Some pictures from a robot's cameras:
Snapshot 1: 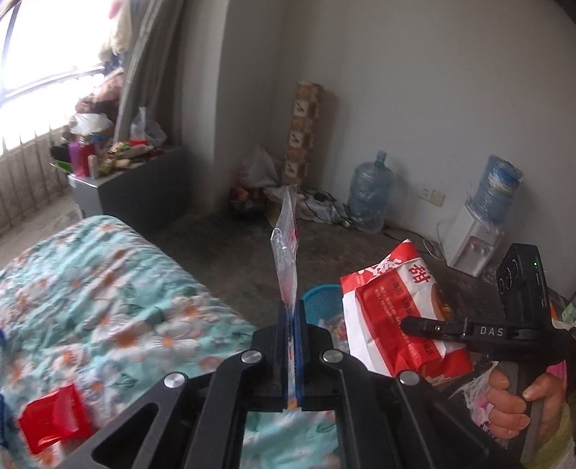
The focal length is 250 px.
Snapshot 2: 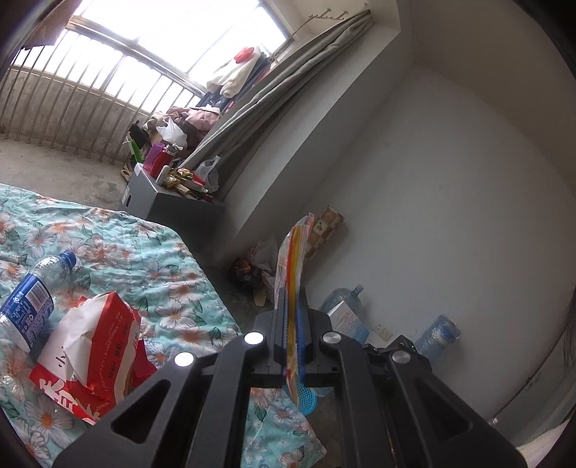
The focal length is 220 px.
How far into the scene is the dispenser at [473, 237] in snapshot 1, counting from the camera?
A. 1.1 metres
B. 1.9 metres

A. 1.1 metres

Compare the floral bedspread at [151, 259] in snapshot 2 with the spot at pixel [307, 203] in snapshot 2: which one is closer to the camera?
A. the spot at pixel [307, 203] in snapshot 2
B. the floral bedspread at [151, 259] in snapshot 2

B. the floral bedspread at [151, 259] in snapshot 2

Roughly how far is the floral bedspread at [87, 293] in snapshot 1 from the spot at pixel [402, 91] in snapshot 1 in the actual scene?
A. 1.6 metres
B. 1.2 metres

A. 1.6 metres

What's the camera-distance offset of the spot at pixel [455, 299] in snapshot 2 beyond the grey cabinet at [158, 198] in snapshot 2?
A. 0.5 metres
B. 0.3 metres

A. 0.5 metres

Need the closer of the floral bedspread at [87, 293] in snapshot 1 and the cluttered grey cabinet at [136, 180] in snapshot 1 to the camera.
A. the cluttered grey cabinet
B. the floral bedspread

B. the floral bedspread

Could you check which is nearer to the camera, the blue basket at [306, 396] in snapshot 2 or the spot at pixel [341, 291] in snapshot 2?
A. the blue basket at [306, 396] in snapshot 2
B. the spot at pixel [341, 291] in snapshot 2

A. the blue basket at [306, 396] in snapshot 2

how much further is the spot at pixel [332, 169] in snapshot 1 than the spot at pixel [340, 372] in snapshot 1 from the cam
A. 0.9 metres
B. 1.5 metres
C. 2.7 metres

B. 1.5 metres

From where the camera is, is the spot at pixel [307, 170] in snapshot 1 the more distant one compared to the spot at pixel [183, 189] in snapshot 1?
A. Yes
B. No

A. Yes

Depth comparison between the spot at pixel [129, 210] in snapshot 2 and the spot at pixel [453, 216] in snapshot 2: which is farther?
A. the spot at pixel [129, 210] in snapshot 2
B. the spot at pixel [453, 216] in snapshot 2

B. the spot at pixel [453, 216] in snapshot 2

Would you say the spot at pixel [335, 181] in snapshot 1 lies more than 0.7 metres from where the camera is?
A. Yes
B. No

A. Yes

